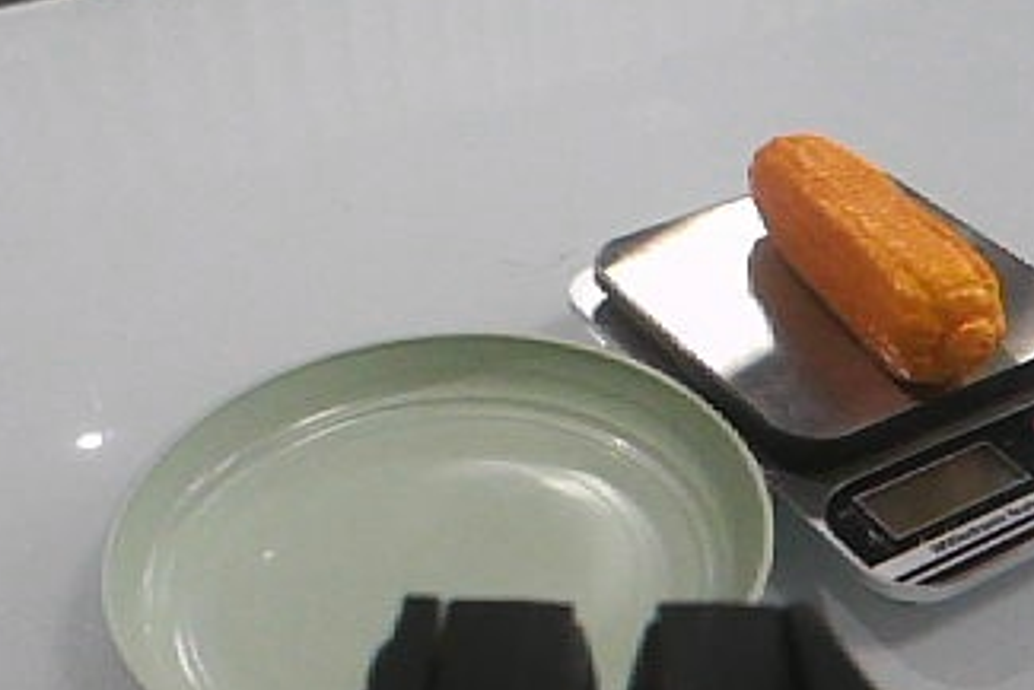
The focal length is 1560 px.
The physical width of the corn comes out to 4.7 cm.
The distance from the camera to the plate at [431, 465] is 52.3 cm.
